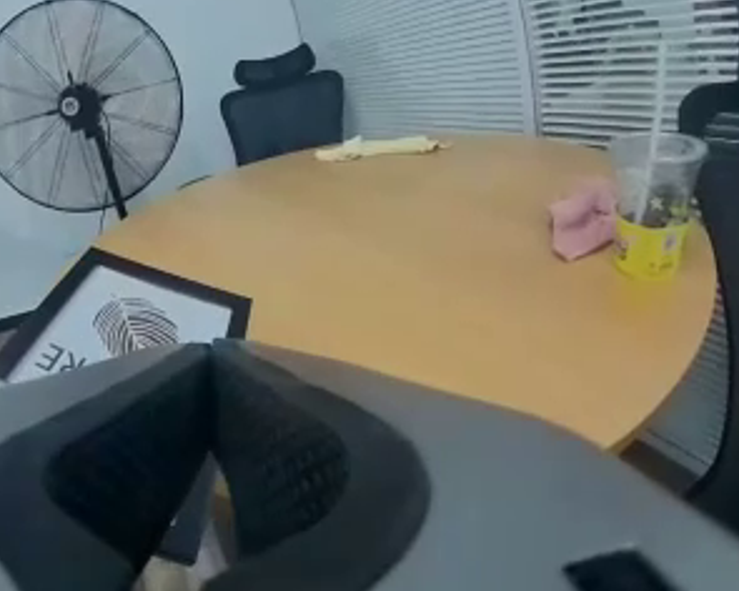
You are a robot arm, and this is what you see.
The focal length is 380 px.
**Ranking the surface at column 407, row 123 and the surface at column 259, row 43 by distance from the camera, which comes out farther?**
surface at column 259, row 43

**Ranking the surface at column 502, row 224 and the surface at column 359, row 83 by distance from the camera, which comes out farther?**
surface at column 359, row 83

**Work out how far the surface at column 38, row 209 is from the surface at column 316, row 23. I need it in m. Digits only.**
1.62

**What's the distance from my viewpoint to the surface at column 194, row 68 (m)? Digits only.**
1.42

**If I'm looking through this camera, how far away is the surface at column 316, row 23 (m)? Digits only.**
1.33

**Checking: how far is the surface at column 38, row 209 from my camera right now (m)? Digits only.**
1.33

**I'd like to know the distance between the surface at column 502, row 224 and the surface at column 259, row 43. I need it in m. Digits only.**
1.61

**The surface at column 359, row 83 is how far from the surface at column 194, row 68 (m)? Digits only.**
0.83

